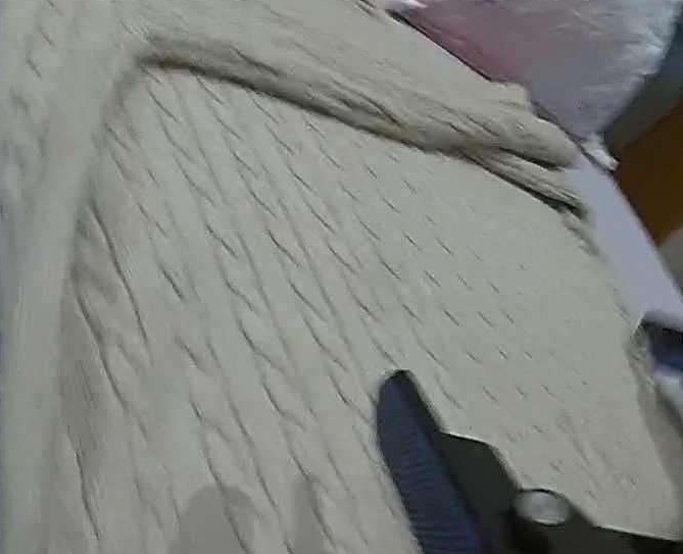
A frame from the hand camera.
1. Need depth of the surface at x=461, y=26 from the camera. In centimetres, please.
About 53.1 centimetres
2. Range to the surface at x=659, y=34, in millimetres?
About 653 millimetres
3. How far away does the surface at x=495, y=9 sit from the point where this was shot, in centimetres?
About 52.9 centimetres
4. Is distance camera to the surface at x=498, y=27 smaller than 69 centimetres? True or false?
True
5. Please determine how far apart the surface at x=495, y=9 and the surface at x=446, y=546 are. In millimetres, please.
About 537 millimetres
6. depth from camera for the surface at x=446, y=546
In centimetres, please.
About 8.9 centimetres
